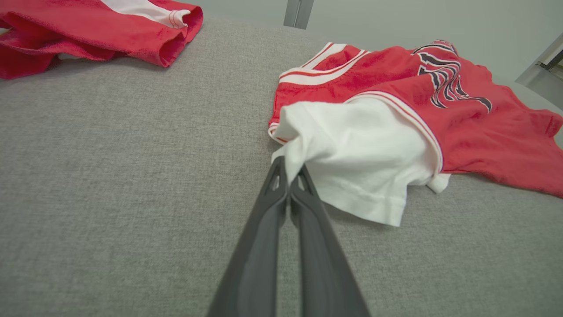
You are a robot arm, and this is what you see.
Query: What's the depth to the point at 112,33?
A) 0.18 m
B) 0.29 m
Result: A) 0.18 m
Query: What's the depth to the point at 46,172?
A) 0.12 m
B) 0.22 m
Result: A) 0.12 m
Query: What's the depth to the point at 49,191?
A) 0.11 m
B) 0.05 m
C) 0.03 m
D) 0.08 m
Result: A) 0.11 m
Query: What's the depth to the point at 110,16?
A) 0.30 m
B) 0.21 m
C) 0.65 m
D) 0.44 m
Result: B) 0.21 m
Query: What's the depth to the point at 96,138?
A) 0.14 m
B) 0.07 m
Result: A) 0.14 m
Query: What's the depth to the point at 217,267?
A) 0.20 m
B) 0.67 m
C) 0.37 m
D) 0.11 m
Result: D) 0.11 m
Query: What's the distance from my viewpoint to the point at 100,184?
A) 0.06 m
B) 0.12 m
C) 0.27 m
D) 0.58 m
Result: B) 0.12 m
